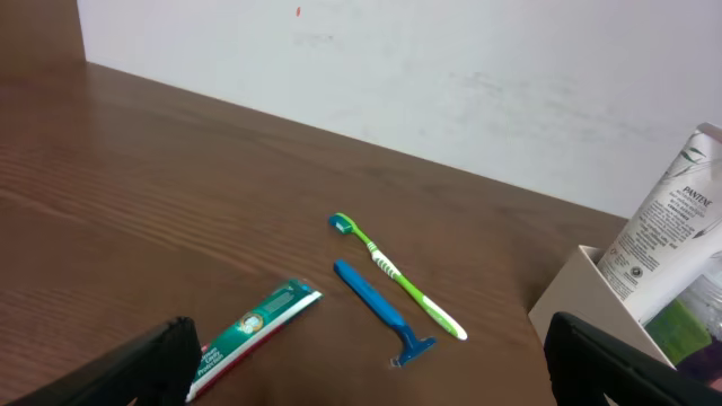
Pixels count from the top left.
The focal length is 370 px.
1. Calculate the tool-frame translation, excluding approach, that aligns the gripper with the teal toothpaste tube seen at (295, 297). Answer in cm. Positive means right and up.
(-5.5, -12.5)
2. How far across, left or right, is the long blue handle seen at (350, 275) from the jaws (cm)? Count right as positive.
-1.2
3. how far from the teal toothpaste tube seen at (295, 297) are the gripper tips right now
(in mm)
211
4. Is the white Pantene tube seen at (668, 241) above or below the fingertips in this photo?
above
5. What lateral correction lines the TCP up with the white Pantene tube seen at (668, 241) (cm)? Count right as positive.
21.1
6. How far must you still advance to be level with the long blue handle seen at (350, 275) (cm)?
19.9
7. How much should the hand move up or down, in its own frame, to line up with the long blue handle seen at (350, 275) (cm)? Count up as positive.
-13.2
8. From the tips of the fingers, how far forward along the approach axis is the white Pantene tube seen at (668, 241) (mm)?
143
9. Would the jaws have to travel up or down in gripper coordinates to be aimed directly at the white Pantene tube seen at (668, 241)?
down
